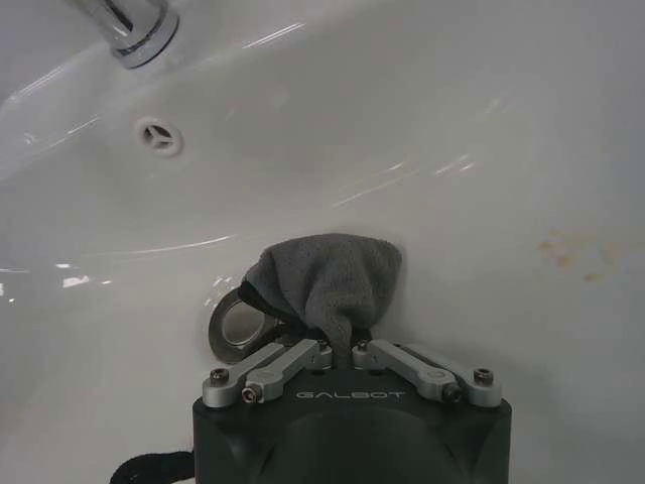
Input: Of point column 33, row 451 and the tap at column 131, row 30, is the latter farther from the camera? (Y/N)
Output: N
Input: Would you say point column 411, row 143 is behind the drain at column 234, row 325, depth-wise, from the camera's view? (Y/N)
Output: N
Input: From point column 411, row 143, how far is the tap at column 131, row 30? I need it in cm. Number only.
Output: 18.8
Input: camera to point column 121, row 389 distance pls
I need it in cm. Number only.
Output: 30.6
